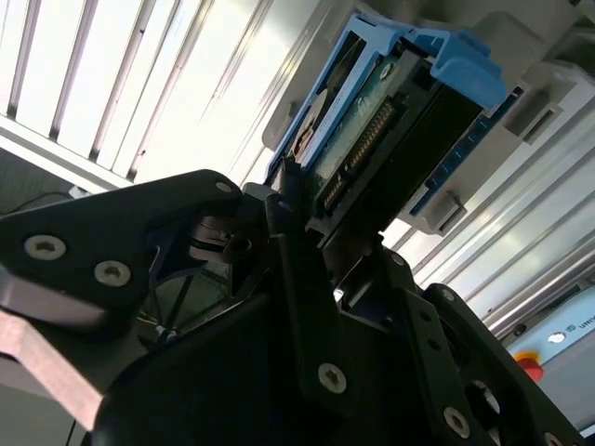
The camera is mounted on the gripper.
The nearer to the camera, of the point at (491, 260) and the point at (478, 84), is the point at (478, 84).
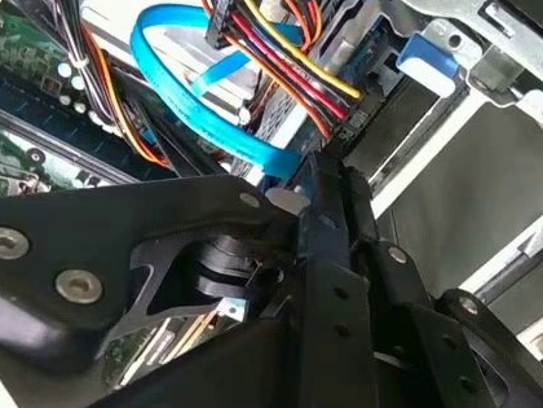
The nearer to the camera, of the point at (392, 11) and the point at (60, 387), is the point at (60, 387).
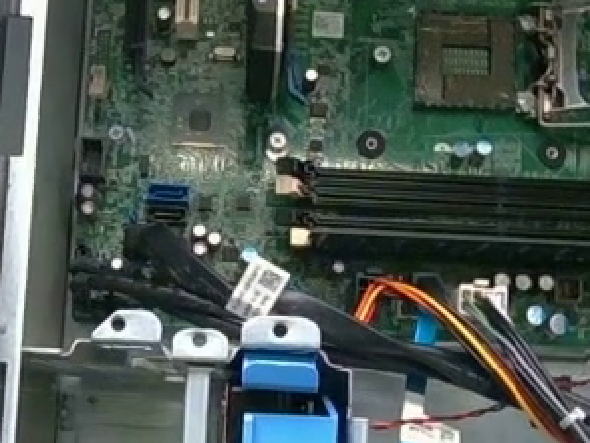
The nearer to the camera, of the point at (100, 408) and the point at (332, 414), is the point at (332, 414).
